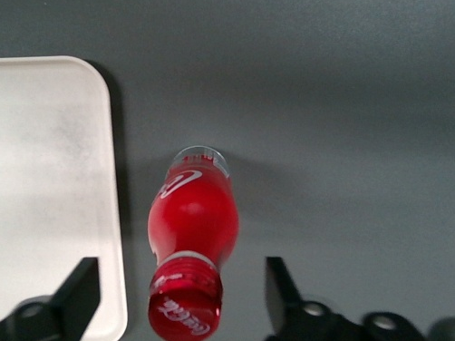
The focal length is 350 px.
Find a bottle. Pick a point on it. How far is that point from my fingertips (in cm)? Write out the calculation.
Where the fingertips would meet: at (178, 269), depth ≈ 15.5 cm
Bottle: at (192, 223), depth ≈ 16.3 cm
Forward = object depth − fingertip depth = 16.3 − 15.5 = 0.8 cm
Right of the fingertips ≈ 0.6 cm
Down from the fingertips ≈ -1.9 cm
Distance = √(forward² + right² + down²) = √(0.8² + 0.6² + (-1.9)²) = 2.1 cm
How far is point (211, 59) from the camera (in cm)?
28.0
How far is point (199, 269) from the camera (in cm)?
12.7
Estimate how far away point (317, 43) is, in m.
0.28
